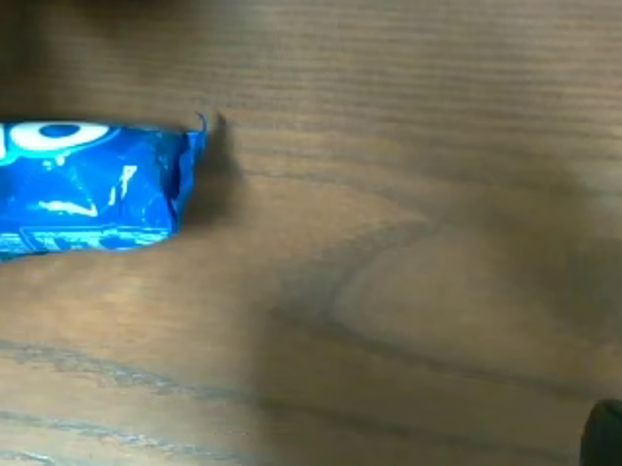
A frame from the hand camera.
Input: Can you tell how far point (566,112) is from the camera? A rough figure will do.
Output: 24 cm
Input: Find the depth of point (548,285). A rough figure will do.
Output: 21 cm
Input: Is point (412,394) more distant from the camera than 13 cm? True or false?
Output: True
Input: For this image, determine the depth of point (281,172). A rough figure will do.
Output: 23 cm
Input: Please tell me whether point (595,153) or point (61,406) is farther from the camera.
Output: Point (595,153)
